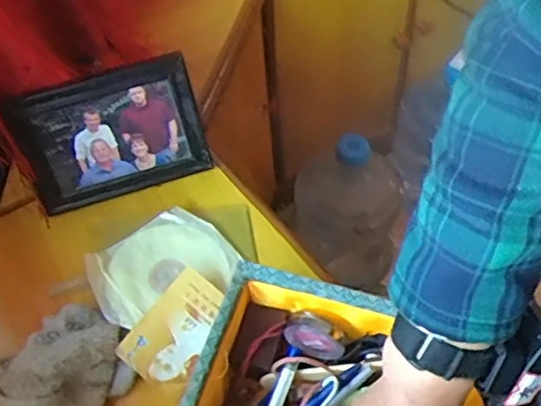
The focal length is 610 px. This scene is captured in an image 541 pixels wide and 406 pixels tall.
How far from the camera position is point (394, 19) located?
3.830 ft

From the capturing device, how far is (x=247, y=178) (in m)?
1.22

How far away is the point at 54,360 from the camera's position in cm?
50.2

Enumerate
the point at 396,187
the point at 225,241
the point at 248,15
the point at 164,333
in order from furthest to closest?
the point at 396,187 → the point at 248,15 → the point at 225,241 → the point at 164,333

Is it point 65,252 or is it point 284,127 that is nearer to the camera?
point 65,252

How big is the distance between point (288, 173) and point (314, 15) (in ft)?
1.21

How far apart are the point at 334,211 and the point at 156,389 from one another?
658mm

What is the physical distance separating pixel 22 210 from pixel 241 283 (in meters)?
0.31

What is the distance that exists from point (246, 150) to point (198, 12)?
0.36 m

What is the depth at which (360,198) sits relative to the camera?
44.57 inches

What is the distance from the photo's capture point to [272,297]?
50.6cm

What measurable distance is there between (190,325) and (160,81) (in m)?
0.24

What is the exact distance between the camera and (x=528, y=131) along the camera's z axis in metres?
0.30

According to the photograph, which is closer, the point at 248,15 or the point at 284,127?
the point at 248,15

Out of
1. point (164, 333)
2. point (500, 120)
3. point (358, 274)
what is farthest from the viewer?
point (358, 274)

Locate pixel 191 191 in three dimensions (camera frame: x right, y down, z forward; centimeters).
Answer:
(-8.5, -1.2, 65.9)

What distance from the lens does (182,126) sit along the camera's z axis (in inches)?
25.34

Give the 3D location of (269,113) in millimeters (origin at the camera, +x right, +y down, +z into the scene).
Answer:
(-2, -168, 1141)

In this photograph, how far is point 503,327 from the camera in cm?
35.0

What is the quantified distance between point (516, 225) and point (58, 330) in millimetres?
406

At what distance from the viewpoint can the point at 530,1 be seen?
282 millimetres

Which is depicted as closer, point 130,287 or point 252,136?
point 130,287

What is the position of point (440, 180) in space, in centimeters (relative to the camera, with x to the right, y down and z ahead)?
(9.3, -1.3, 33.5)
